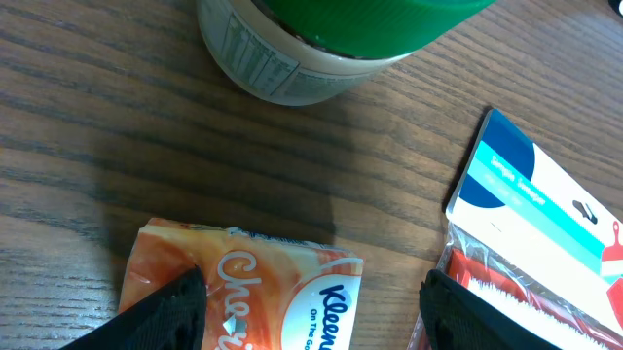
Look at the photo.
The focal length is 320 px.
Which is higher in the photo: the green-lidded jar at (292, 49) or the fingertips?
the green-lidded jar at (292, 49)
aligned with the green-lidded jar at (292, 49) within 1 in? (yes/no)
no
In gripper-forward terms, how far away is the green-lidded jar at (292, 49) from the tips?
around 0.8 cm
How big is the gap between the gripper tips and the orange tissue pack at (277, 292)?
around 1.1 cm
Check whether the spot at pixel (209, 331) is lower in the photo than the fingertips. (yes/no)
yes
